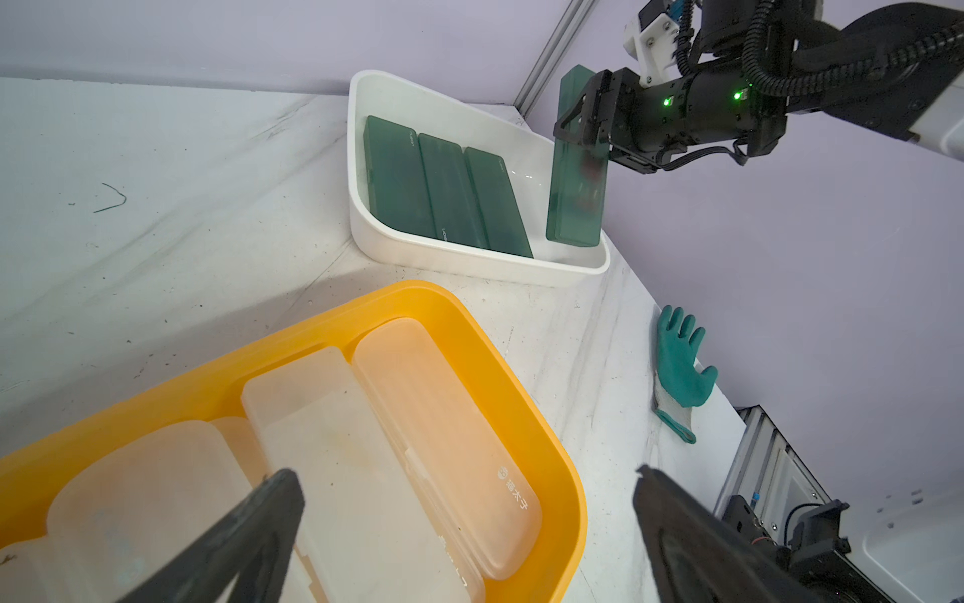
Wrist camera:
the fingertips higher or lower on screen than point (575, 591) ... higher
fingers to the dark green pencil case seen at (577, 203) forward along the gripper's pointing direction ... 355 mm
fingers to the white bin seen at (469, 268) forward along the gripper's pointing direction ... 307 mm
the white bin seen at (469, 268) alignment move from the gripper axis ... 6 mm to the left and 63 mm down
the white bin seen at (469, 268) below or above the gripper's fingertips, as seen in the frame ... above
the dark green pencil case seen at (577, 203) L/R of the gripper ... right
